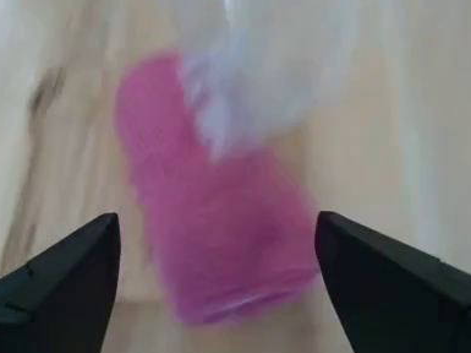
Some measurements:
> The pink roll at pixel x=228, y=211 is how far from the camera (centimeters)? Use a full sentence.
Relative to the camera, the pink roll at pixel x=228, y=211 sits at a depth of 14.9 centimetres.
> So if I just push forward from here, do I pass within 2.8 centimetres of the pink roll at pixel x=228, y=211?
yep
